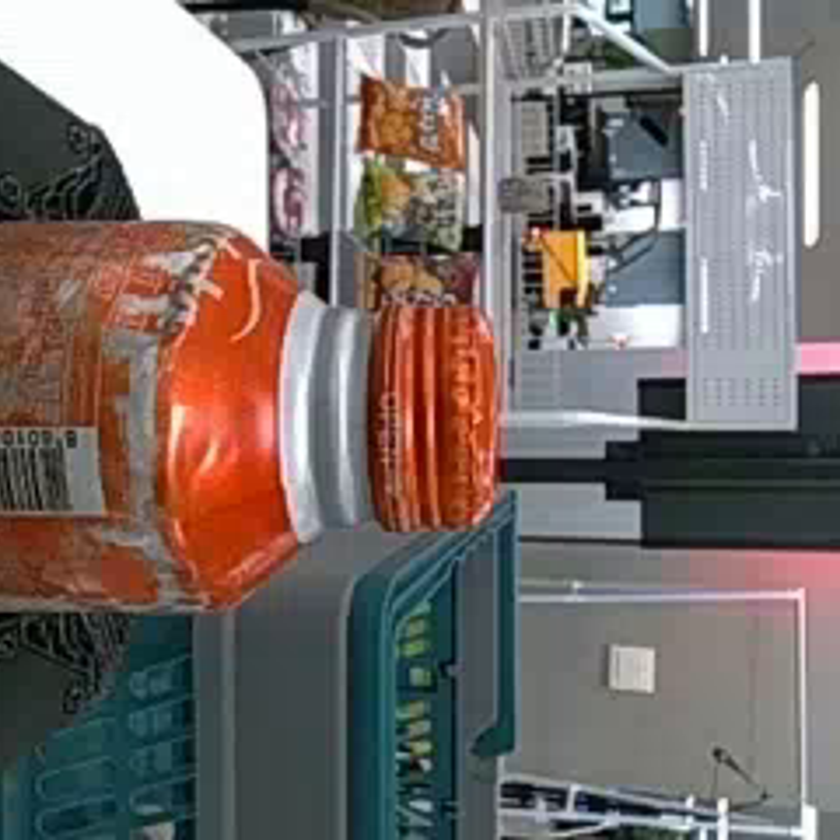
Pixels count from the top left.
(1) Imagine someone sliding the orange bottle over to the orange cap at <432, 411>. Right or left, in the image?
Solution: right
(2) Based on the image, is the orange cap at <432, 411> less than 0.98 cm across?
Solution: no
